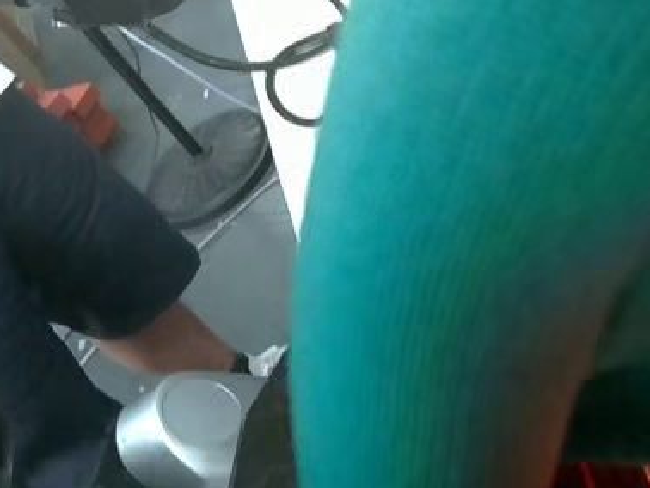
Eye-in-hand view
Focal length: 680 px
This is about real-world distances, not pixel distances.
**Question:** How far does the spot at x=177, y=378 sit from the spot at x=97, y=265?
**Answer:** 317 millimeters

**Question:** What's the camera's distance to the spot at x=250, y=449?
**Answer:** 66 millimeters

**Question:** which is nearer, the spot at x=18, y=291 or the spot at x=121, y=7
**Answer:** the spot at x=121, y=7

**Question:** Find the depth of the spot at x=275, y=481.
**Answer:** 62 millimeters

